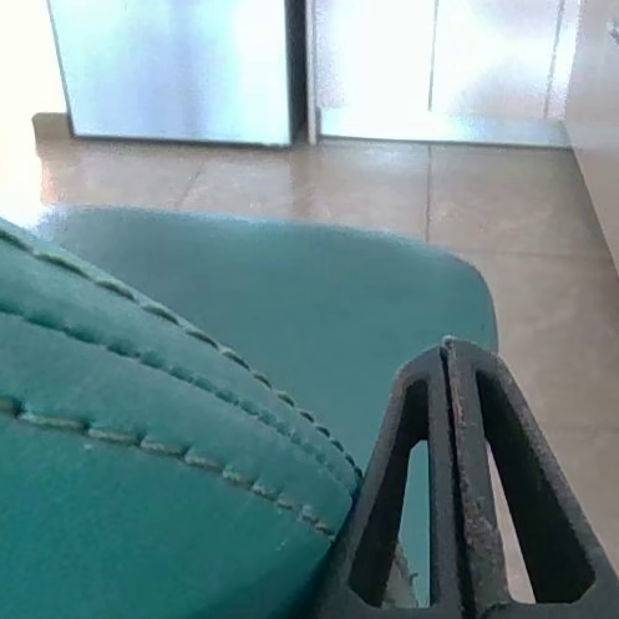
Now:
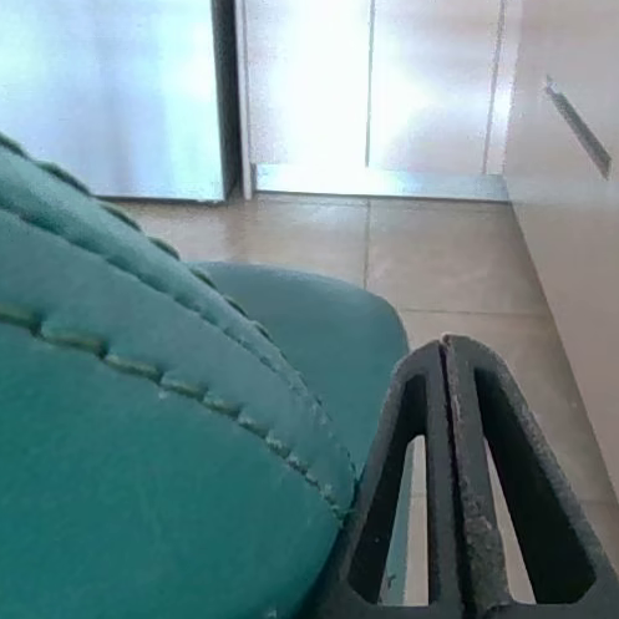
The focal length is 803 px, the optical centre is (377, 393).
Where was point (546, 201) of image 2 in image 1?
[607, 147]
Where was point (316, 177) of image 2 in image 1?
[380, 122]
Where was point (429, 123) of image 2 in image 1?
[491, 69]
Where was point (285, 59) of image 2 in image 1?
[353, 4]
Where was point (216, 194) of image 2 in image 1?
[282, 138]
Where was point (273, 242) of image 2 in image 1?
[337, 185]
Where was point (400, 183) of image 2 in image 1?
[462, 129]
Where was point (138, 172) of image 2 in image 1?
[208, 116]
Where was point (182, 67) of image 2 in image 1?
[253, 13]
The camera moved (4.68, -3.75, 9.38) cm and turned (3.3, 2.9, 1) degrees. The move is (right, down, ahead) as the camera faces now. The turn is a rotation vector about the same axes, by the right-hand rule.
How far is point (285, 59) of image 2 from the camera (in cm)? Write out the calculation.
In image 1: (353, 4)
Lens distortion: small
Corrected for the turn = (353, 4) rotated by (-3.3, -2.9, -1) degrees = (307, 59)
Parallax in x = 307 - 285 = 22 px
Pixels from centre = 307 - 377 = -70 px
Depth = (focal length * move right - pixels from centre * move ahead) / parallax = (803 * 4.68 - (-70) * 9.38) / 22 = (3758.04 - (-656.6)) / 22 = 4414.64 / 22 = 200.7 cm
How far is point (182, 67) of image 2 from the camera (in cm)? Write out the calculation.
In image 1: (253, 13)
Lens distortion: small
Corrected for the turn = (253, 13) rotated by (-3.3, -2.9, -1) degrees = (209, 67)
Parallax in x = 209 - 182 = 27 px
Pixels from centre = 209 - 377 = -168 px
Depth = (focal length * move right - pixels from centre * move ahead) / parallax = (803 * 4.68 - (-168) * 9.38) / 27 = (3758.04 - (-1575.84)) / 27 = 5333.88 / 27 = 197.6 cm
